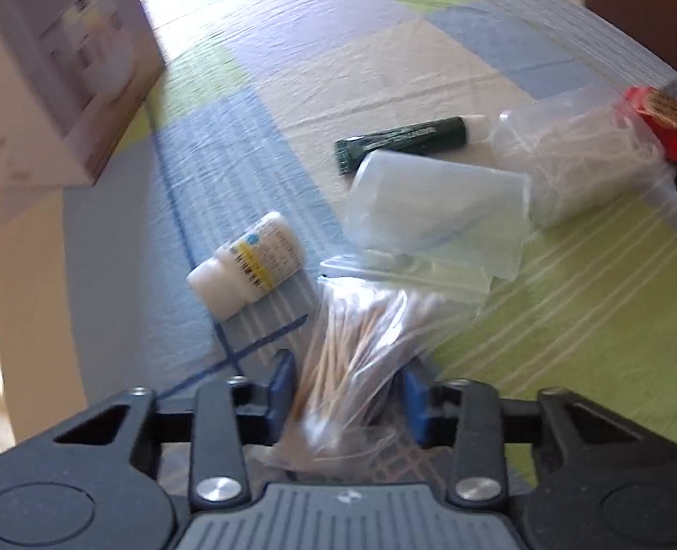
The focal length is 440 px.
What's the depth to the surface at (584, 201)? Answer in cm.
Answer: The surface at (584, 201) sits 16.9 cm from the camera.
What distance is the surface at (19, 237) from the camera at? Answer in cm.
Answer: Along the camera's viewing axis, the surface at (19, 237) is 22.2 cm out.
Do you think the surface at (246, 87) or the surface at (379, 208) is closer to the camera?
Answer: Of the two, the surface at (246, 87) and the surface at (379, 208), the one nearest the camera is the surface at (379, 208).
